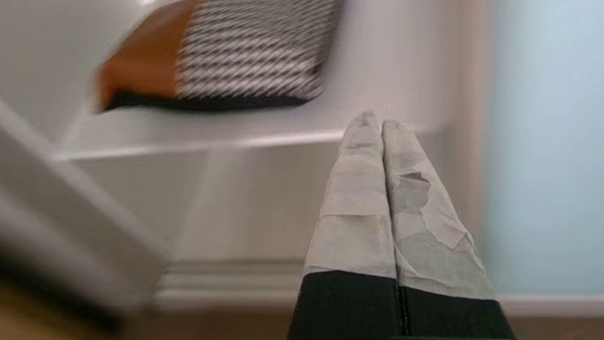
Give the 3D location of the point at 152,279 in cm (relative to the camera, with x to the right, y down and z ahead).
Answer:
(-38.1, 28.1, 115.9)

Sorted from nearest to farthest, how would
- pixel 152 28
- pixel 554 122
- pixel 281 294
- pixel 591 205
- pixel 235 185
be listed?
pixel 554 122, pixel 591 205, pixel 152 28, pixel 281 294, pixel 235 185

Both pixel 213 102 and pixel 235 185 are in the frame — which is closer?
pixel 213 102

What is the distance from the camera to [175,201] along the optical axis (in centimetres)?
122.4

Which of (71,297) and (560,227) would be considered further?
(71,297)

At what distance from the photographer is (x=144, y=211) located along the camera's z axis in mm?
1106

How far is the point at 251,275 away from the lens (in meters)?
1.14

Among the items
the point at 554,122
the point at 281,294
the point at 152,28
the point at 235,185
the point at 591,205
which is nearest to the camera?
the point at 554,122

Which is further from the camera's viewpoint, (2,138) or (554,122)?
(2,138)

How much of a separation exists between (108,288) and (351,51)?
2.654ft

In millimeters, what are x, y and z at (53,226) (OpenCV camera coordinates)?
(-474, 108, 874)

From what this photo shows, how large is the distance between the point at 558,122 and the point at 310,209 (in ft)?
2.46

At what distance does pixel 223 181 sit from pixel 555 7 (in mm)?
1080

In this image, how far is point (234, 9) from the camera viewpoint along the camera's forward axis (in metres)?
0.75

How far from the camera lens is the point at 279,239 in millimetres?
1156

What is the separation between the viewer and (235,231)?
3.989 feet

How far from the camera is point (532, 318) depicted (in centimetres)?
93.1

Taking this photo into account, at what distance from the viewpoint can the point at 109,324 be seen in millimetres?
1237

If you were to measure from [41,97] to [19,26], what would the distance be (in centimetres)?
12.5

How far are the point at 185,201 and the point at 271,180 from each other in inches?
9.77

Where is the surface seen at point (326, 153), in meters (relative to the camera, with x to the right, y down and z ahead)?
(0.077, -0.048, 1.255)

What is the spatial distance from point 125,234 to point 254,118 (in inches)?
20.44

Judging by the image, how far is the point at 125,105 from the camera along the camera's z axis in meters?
0.79
